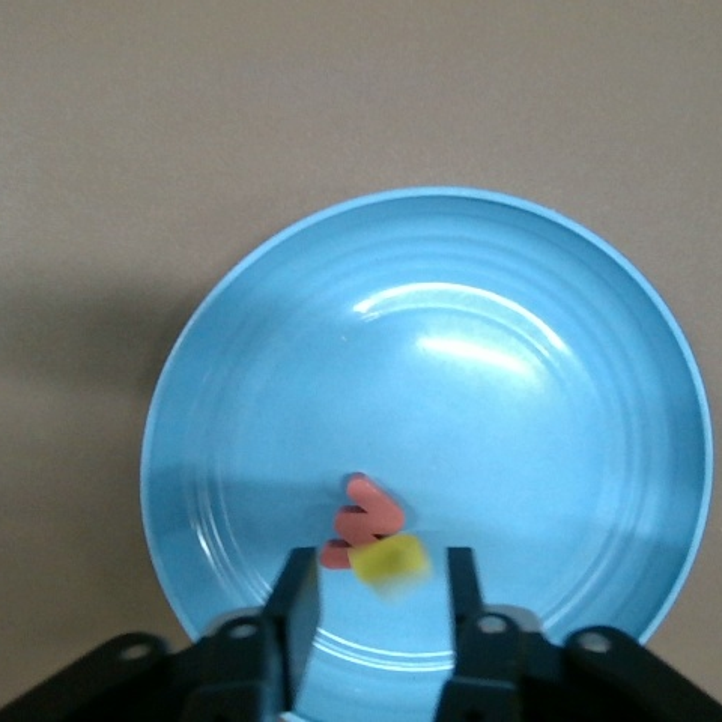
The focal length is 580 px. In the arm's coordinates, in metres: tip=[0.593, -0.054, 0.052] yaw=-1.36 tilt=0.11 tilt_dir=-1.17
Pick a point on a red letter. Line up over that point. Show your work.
Red letter: pixel (360, 524)
Going straight down, the gripper lands at: (374, 517)
Error right in the image ≈ -0.005 m
Error up in the image ≈ -0.002 m
Image right, in the arm's axes = (cos(yaw), sin(yaw)) = (cos(-1.36), sin(-1.36)) = (0.209, -0.978)
Image up, in the arm's axes = (-sin(yaw), cos(yaw)) = (0.978, 0.209)
Move = error right × image right + error up × image up = -0.005 × (0.209, -0.978) + (-0.002) × (0.978, 0.209) = (-0.003, 0.004) m
Target = tip + move = (0.593, -0.054) + (-0.003, 0.004) = (0.590, -0.050) m
Length of the move = √((-0.003)² + 0.004²) = 0.005 m
Lined up before the move (within 0.02 m)? 0.005 < 0.02, so yes
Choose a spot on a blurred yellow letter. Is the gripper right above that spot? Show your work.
Blurred yellow letter: pixel (390, 561)
Going straight down, the gripper lands at: (374, 517)
Error right in the image ≈ 0.006 m
Error up in the image ≈ -0.017 m
Image right, in the arm's axes = (cos(yaw), sin(yaw)) = (cos(-1.36), sin(-1.36)) = (0.209, -0.978)
Image up, in the arm's axes = (-sin(yaw), cos(yaw)) = (0.978, 0.209)
Move = error right × image right + error up × image up = 0.006 × (0.209, -0.978) + (-0.017) × (0.978, 0.209) = (-0.015, -0.009) m
Target = tip + move = (0.593, -0.054) + (-0.015, -0.009) = (0.578, -0.063) m
Length of the move = √((-0.015)² + (-0.009)²) = 0.017 m
Lined up (within 0.02 m)? 0.017 < 0.02, so yes
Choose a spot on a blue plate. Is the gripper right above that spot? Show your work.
Blue plate: pixel (537, 378)
Going straight down, the gripper lands at: (374, 517)
Error right in the image ≈ 0.063 m
Error up in the image ≈ 0.049 m
Image right, in the arm's axes = (cos(yaw), sin(yaw)) = (cos(-1.36), sin(-1.36)) = (0.209, -0.978)
Image up, in the arm's axes = (-sin(yaw), cos(yaw)) = (0.978, 0.209)
Move = error right × image right + error up × image up = 0.063 × (0.209, -0.978) + 0.049 × (0.978, 0.209) = (0.061, -0.051) m
Target = tip + move = (0.593, -0.054) + (0.061, -0.051) = (0.654, -0.105) m
Length of the move = √(0.061² + (-0.051)²) = 0.080 m
Lined up (within 0.02 m)? 0.080 ≥ 0.02, so no
